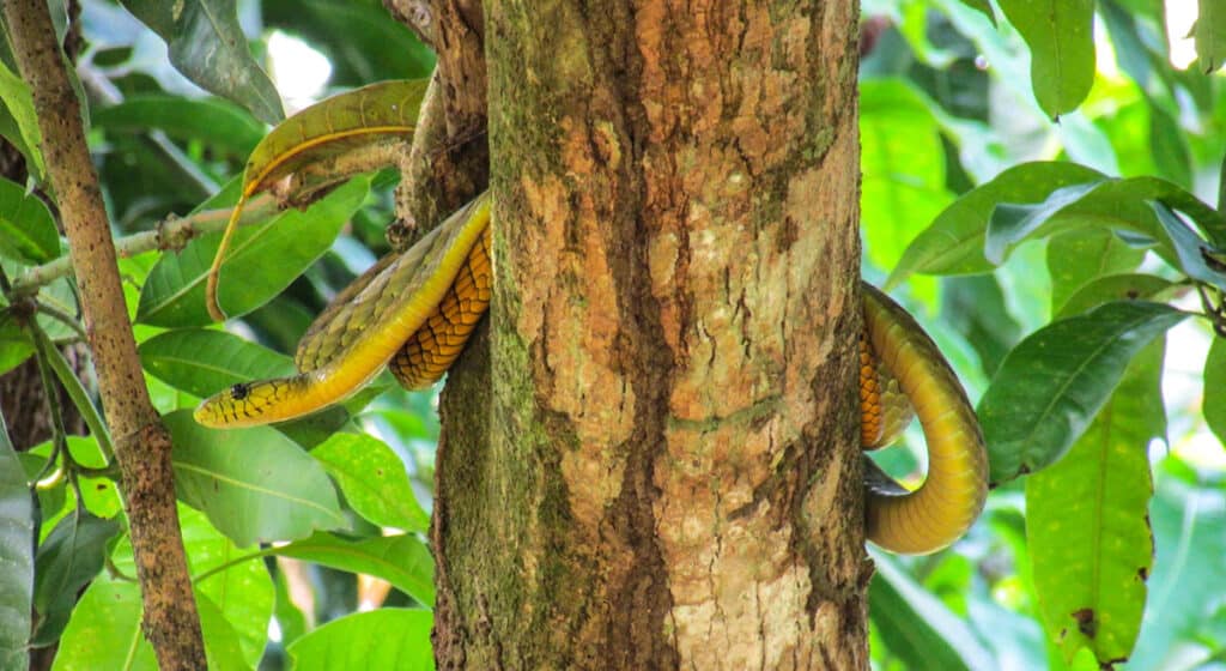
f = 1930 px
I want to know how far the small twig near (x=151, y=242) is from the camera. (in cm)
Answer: I'd say 84.0 centimeters.
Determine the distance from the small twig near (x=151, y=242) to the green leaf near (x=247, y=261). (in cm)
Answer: About 4.2 centimeters, straight-line.
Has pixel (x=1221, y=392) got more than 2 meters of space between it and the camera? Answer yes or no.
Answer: No
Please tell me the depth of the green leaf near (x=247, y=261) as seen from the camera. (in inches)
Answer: About 33.3 inches.
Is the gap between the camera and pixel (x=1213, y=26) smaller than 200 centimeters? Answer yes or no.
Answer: Yes
